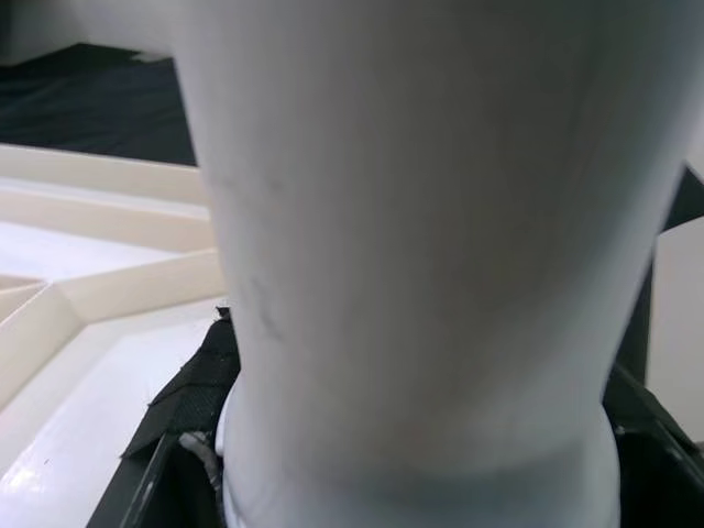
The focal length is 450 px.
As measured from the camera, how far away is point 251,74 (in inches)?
1.91

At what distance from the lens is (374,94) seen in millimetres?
45

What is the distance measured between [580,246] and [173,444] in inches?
2.35

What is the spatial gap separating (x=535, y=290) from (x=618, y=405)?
3.1 cm

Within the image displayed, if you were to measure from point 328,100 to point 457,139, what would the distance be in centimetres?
1.4

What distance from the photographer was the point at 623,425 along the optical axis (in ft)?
0.22

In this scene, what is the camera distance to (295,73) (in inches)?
1.81

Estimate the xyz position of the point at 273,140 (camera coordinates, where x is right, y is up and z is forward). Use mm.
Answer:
(-9, 14, 50)

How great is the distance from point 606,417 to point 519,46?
0.186 ft

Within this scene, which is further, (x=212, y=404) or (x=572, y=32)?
(x=212, y=404)

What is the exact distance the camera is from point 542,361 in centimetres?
6.0

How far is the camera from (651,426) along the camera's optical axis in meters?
0.07

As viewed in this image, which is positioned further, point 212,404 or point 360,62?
point 212,404

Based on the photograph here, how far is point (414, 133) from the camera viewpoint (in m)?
0.05

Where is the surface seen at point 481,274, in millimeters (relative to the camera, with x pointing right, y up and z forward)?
(14, -1, 51)

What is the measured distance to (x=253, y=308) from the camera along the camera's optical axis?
0.06m

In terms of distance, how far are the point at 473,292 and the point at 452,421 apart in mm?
19

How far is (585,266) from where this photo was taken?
59 millimetres

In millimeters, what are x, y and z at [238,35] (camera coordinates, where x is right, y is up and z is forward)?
(-13, 24, 48)

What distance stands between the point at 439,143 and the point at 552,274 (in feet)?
0.07

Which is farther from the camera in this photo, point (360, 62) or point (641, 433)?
point (641, 433)
